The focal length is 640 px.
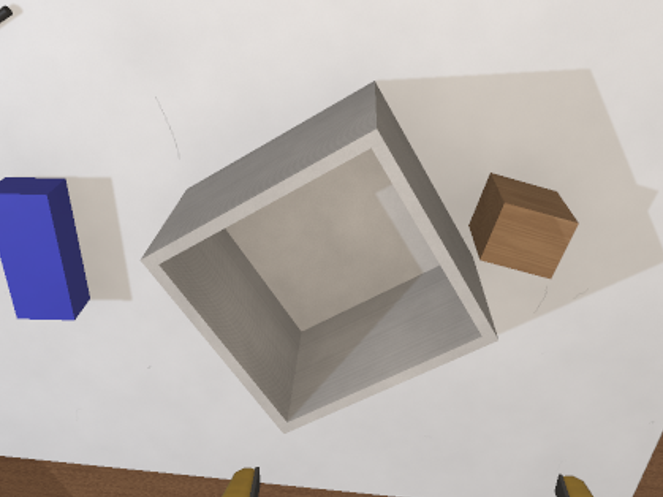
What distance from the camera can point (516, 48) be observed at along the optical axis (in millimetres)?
320

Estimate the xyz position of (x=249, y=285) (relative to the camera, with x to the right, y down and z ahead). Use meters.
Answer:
(-0.046, 0.021, 0.365)

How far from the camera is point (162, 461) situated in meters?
0.46

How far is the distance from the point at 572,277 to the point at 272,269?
178mm

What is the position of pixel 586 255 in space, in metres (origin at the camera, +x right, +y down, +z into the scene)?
(0.149, 0.004, 0.371)

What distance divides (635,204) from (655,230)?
2.2cm

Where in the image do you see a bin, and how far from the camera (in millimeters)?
(323, 265), 379 millimeters

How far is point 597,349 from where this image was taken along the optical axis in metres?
0.40

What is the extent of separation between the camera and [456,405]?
1.402 feet

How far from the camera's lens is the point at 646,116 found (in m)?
0.33

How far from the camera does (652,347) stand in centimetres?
39.8

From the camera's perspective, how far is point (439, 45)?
321 millimetres

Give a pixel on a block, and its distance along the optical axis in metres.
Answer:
(521, 227), 0.319 metres

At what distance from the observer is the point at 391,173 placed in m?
0.27
